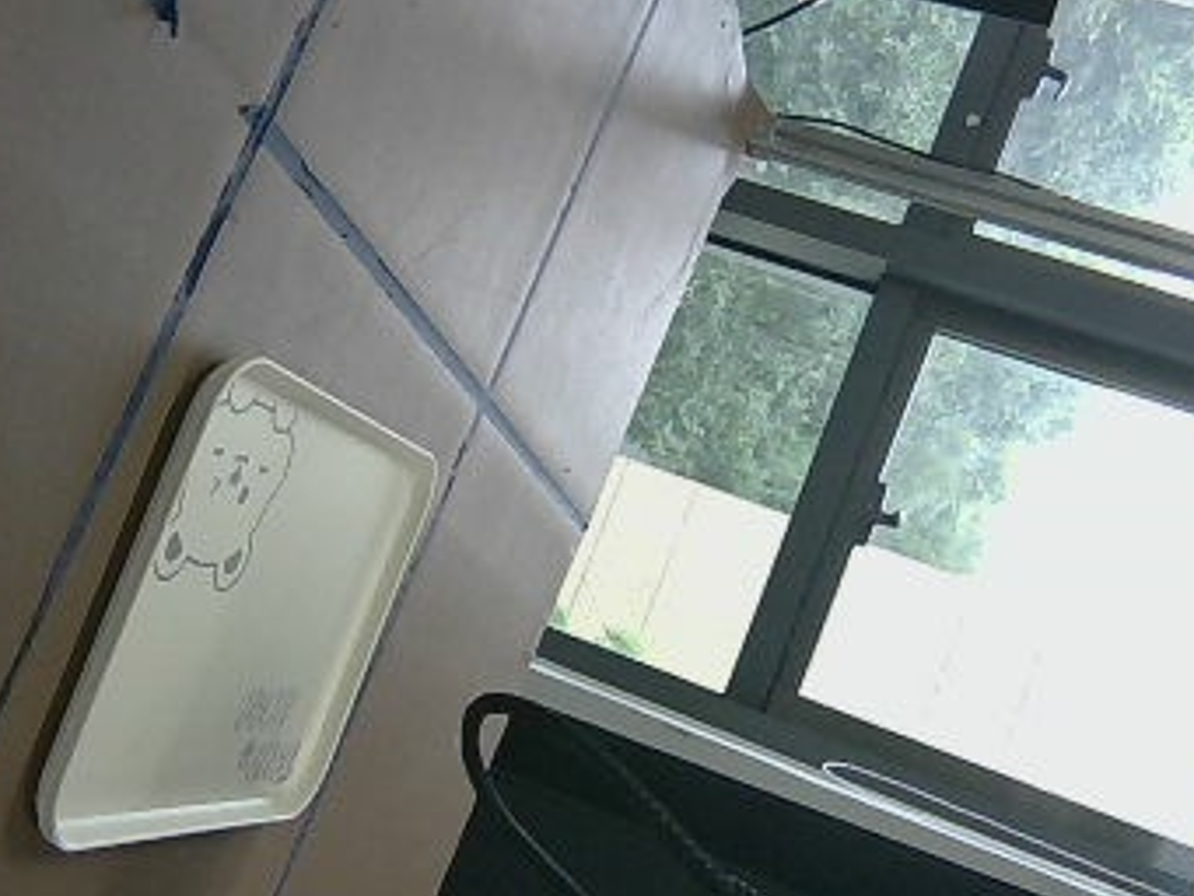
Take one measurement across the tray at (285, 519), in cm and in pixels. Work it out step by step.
Real size ≈ 22.5 cm
Edge pixels: (157, 837), (334, 399)
Size in the image = sqrt((334 - 157)^2 + (837 - 399)^2) = 472 px
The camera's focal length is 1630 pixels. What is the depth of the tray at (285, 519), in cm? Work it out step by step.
Distance from the camera = focal length * real size / size in the image = 1630 * 22.5 / 472 = 77.7 cm
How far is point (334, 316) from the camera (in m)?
0.77
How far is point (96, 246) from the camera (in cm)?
56.5
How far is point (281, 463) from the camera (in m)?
0.77
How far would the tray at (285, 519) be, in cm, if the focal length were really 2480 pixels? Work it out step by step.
Distance from the camera = focal length * real size / size in the image = 2480 * 22.5 / 472 = 118.2 cm
